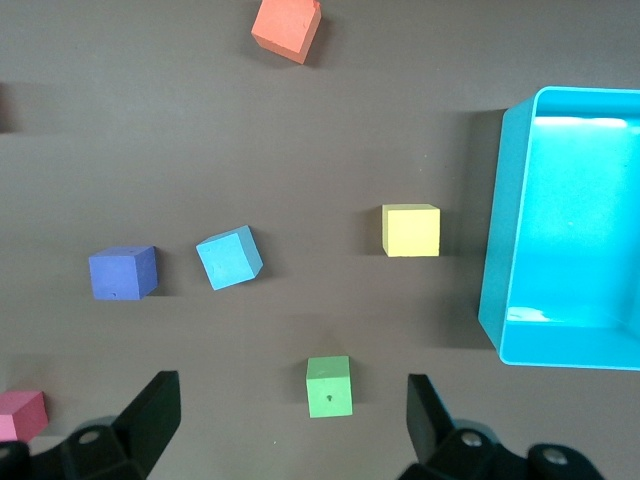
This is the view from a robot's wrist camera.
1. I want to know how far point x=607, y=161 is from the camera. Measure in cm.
50.7 centimeters.
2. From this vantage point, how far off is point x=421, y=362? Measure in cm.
Close to 58.1 centimeters.
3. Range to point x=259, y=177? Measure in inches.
21.0 inches, roughly.
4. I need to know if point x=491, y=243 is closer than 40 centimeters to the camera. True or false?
false
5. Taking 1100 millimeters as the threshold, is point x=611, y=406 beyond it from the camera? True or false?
false
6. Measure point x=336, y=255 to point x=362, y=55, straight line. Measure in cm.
They're about 26.7 centimeters apart.
